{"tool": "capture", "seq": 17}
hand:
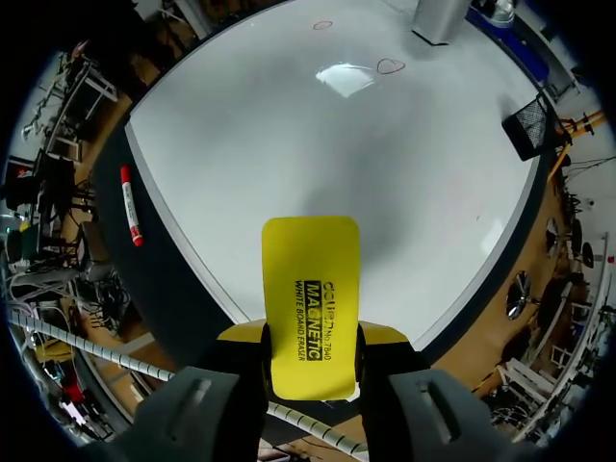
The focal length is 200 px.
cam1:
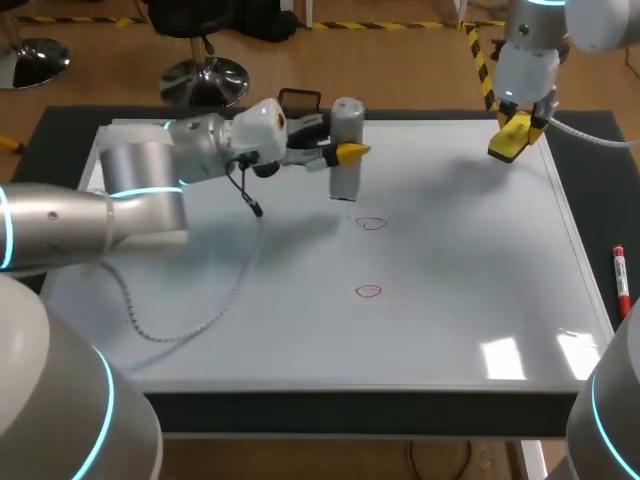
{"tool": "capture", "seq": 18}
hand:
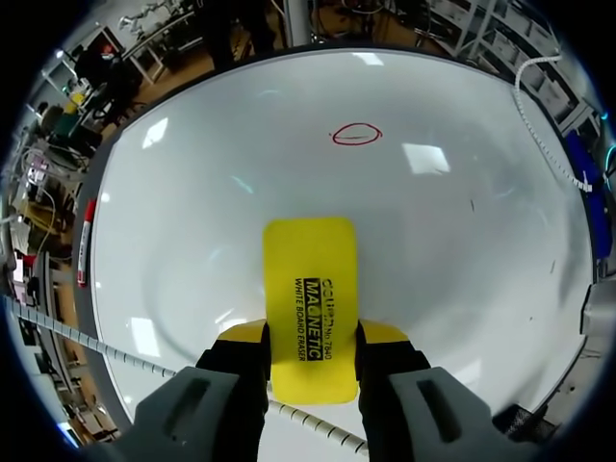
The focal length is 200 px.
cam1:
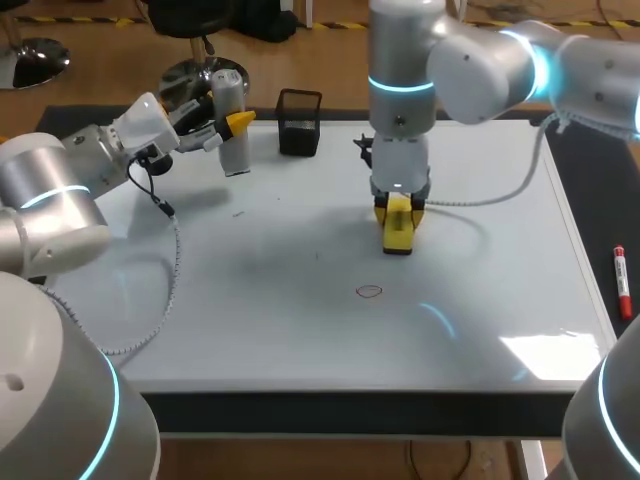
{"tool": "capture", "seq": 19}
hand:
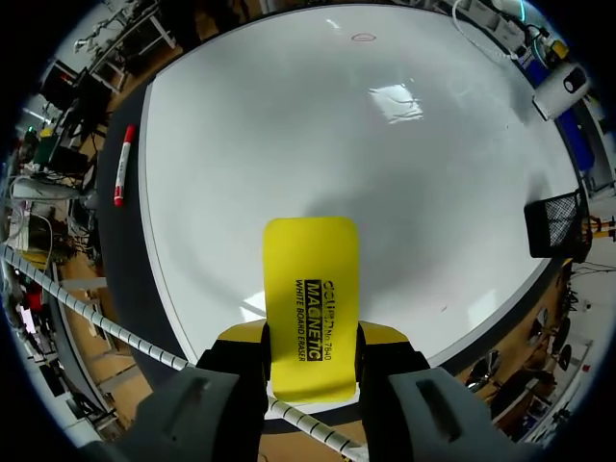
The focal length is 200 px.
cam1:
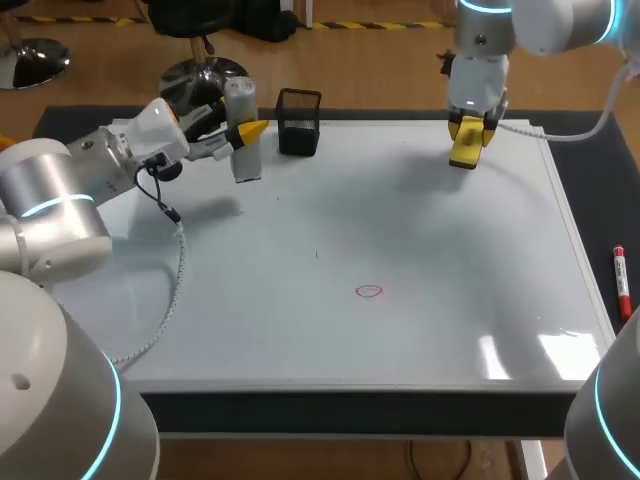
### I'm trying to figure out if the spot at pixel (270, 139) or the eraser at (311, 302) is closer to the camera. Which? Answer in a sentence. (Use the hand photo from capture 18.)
Between the eraser at (311, 302) and the spot at pixel (270, 139), the nearer to the camera turns out to be the eraser at (311, 302).

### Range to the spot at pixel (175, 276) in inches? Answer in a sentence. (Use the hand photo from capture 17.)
The camera sees the spot at pixel (175, 276) at a depth of 7.9 in.

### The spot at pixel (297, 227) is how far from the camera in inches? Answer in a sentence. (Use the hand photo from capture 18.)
The camera sees the spot at pixel (297, 227) at a depth of 3.9 in.

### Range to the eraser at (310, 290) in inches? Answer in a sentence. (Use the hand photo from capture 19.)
The distance between the lens and the eraser at (310, 290) is 3.6 in.

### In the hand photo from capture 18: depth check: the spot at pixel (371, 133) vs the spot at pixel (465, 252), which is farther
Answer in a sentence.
From the camera's viewpoint, the farther of the spot at pixel (371, 133) and the spot at pixel (465, 252) is the spot at pixel (371, 133).

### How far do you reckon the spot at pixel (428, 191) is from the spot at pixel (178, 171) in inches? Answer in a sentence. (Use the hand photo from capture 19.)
A string stretched from the spot at pixel (428, 191) to the spot at pixel (178, 171) would measure 10.4 in.

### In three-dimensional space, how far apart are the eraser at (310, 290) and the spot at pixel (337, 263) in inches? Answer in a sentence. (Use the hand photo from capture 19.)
The direct distance between the eraser at (310, 290) and the spot at pixel (337, 263) works out to 0.7 in.

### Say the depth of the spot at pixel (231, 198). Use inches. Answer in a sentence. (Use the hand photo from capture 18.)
Relative to the camera, the spot at pixel (231, 198) sits at a depth of 5.7 in.

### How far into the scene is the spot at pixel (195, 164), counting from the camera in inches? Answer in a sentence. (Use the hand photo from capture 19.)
The depth of the spot at pixel (195, 164) is 7.2 in.

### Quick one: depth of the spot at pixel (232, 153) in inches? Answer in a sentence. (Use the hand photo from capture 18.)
Seen from the camera, the spot at pixel (232, 153) lies at a depth of 6.1 in.

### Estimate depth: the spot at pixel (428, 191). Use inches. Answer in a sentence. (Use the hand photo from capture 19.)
The spot at pixel (428, 191) lies at roughly 6.6 in from the camera.

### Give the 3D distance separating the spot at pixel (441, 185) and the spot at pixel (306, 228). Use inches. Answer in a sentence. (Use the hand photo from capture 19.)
The spot at pixel (441, 185) and the spot at pixel (306, 228) are 6.0 in apart.

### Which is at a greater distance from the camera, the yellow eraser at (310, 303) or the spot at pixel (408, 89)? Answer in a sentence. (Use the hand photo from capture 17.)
Measured from the camera, the farther of the yellow eraser at (310, 303) and the spot at pixel (408, 89) is the spot at pixel (408, 89).

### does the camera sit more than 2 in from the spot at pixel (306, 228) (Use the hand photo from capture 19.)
yes

